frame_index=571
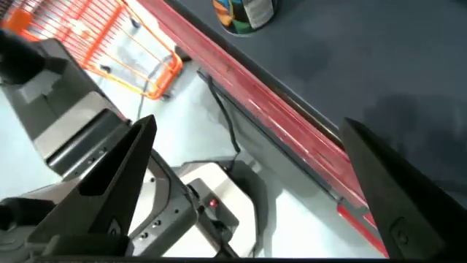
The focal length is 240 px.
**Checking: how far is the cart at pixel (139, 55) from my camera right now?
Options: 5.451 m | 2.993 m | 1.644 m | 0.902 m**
1.644 m

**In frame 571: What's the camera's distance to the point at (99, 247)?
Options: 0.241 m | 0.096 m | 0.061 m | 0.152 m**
0.061 m

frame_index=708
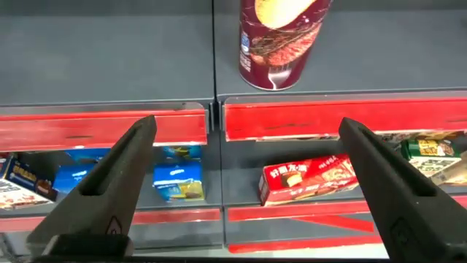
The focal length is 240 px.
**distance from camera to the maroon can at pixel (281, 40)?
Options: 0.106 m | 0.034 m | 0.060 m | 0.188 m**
0.188 m

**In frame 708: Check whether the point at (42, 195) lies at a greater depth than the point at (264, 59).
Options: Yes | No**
Yes

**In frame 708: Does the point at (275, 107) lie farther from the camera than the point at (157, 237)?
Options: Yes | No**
No

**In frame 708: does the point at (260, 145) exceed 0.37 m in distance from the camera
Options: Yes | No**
Yes

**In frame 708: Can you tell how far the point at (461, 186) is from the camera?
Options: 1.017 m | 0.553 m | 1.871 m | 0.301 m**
0.553 m

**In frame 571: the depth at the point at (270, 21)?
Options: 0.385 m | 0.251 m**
0.251 m

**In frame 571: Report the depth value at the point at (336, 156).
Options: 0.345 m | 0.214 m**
0.214 m

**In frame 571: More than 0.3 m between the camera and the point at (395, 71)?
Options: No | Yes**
No

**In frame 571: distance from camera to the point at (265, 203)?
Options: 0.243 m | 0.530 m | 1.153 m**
1.153 m

